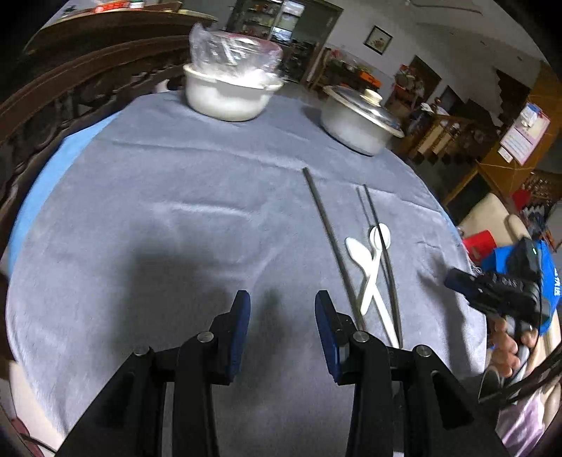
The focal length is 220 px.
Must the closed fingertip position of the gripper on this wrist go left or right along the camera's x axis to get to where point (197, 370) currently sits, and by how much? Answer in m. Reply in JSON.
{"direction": "left", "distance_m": 0.029}

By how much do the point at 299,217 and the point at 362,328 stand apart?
138 millimetres

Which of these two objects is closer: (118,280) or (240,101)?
(118,280)

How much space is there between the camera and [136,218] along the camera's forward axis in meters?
0.17

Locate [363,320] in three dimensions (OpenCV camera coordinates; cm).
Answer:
(8.2, 7.8, 19.3)

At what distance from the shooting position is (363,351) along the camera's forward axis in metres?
0.07

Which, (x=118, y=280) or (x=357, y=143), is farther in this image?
(x=357, y=143)

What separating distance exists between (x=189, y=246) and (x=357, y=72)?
4245mm

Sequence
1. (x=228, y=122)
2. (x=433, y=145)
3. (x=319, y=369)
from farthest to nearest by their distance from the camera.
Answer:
(x=433, y=145)
(x=228, y=122)
(x=319, y=369)

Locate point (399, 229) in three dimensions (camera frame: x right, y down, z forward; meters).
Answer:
(0.197, -0.020, 0.319)

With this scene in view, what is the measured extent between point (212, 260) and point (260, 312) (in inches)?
2.32

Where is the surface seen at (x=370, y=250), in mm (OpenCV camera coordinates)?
(113, 12, 257)

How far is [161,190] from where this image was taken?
196mm

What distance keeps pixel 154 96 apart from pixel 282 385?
1.689ft

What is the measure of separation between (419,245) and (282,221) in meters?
0.25

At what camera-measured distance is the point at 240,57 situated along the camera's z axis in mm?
231

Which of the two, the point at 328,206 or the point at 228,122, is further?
the point at 228,122

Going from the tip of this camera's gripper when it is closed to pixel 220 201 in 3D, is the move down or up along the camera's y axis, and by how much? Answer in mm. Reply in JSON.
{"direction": "up", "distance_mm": 77}

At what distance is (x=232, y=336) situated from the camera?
3.32 inches

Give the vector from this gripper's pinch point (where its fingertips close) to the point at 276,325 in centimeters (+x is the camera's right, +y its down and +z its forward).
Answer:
(-0.3, 3.2, 3.3)

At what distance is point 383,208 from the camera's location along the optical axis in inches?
13.14

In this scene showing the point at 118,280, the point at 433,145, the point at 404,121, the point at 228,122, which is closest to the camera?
the point at 118,280

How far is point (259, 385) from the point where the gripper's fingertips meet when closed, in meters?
0.07

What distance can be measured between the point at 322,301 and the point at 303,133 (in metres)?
0.39

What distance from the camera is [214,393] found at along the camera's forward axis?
0.382 ft

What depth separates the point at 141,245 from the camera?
15.7 cm

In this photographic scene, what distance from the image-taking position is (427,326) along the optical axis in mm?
221
